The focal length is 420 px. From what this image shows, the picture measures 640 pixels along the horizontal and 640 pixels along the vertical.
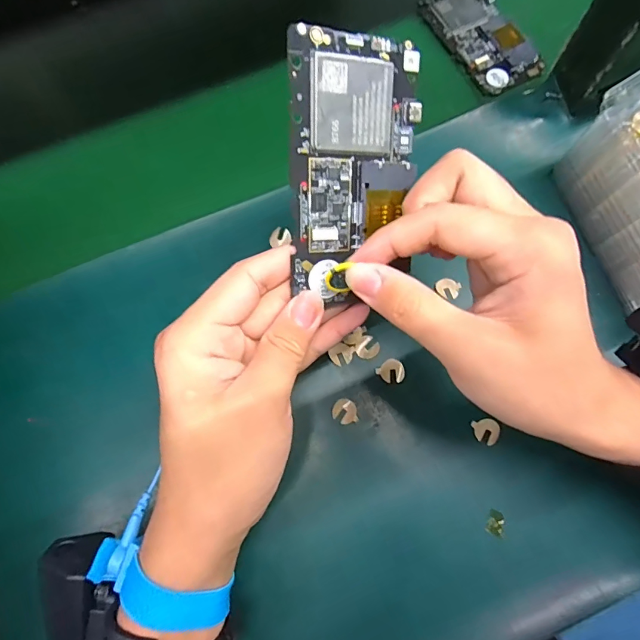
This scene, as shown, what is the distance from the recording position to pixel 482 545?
0.913ft

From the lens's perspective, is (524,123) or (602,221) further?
(524,123)

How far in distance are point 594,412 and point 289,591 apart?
0.215 m

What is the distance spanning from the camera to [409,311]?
0.187 meters

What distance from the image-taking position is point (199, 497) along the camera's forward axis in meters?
0.181

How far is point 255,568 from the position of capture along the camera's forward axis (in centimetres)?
27.5

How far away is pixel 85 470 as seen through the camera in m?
0.318

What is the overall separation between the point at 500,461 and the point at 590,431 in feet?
0.333

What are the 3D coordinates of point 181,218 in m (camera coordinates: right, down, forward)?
(-0.144, -0.105, 0.437)

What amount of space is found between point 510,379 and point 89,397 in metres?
0.297

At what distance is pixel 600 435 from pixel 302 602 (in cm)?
20.8

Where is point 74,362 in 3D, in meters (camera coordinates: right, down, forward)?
(-0.187, 0.032, 0.321)

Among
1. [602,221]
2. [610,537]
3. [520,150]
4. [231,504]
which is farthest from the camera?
[520,150]

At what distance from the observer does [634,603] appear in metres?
0.388

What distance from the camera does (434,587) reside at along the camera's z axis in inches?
10.73

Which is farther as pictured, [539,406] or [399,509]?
[399,509]

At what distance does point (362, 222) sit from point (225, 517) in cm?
15.2

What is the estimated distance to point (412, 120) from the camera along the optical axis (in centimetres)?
21.0

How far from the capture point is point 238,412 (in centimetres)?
18.3

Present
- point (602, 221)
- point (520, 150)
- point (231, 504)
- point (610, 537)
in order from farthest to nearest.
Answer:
point (520, 150) > point (602, 221) > point (610, 537) > point (231, 504)

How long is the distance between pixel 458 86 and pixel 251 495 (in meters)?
0.384

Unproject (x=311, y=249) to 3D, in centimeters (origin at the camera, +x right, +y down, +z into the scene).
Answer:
(-0.4, -3.5, 21.1)

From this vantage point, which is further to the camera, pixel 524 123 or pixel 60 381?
pixel 524 123
